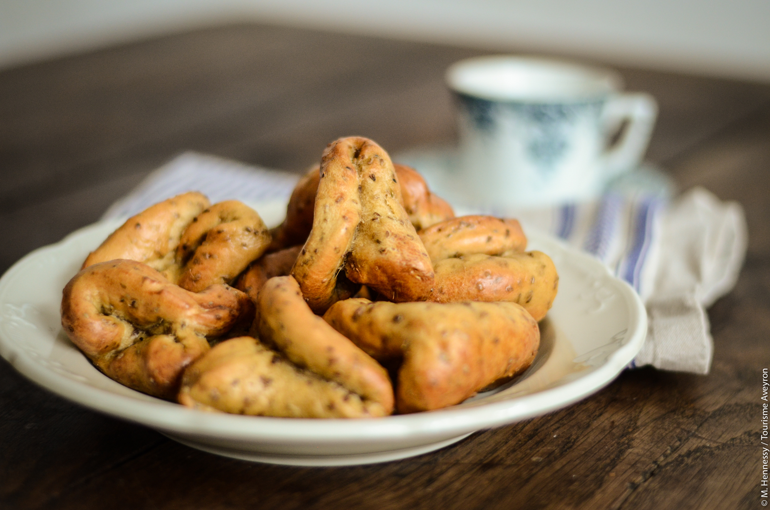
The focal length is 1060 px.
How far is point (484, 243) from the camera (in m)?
0.373
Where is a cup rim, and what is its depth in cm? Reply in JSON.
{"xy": [576, 68], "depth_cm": 58.5}
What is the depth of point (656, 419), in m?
0.361
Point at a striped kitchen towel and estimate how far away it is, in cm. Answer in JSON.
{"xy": [603, 226], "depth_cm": 47.6}
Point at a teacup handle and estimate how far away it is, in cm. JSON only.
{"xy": [632, 132], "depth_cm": 56.1}
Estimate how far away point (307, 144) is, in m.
0.632
